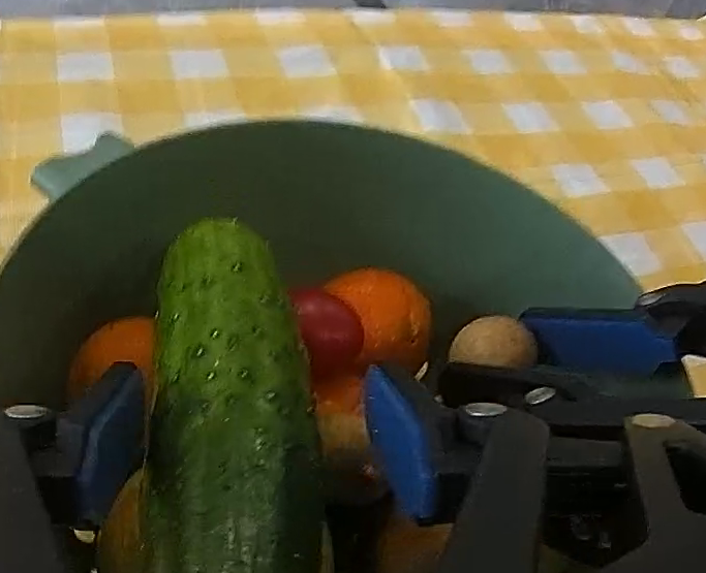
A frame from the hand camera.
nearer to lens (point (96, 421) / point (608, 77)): point (96, 421)
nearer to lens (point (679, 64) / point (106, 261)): point (106, 261)
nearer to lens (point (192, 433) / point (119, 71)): point (192, 433)
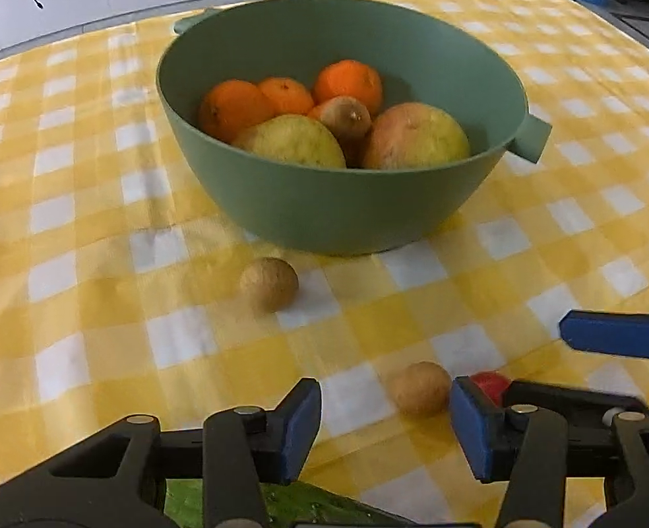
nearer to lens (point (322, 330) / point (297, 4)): point (322, 330)
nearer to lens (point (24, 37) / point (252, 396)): point (252, 396)
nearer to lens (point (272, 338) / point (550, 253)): point (272, 338)
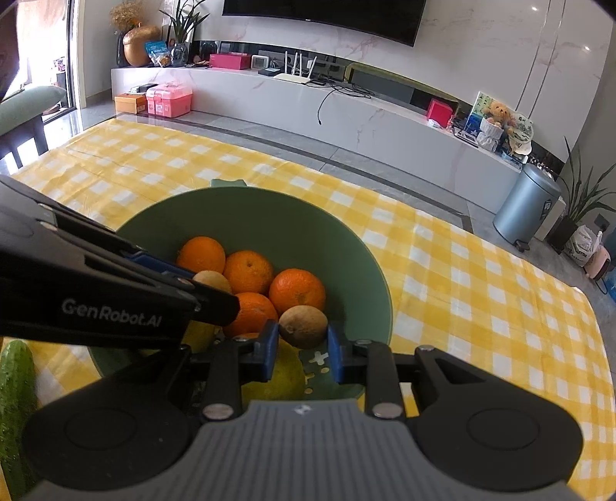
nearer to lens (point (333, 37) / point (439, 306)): point (439, 306)
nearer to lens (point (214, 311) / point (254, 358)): point (254, 358)
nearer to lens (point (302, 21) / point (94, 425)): point (94, 425)
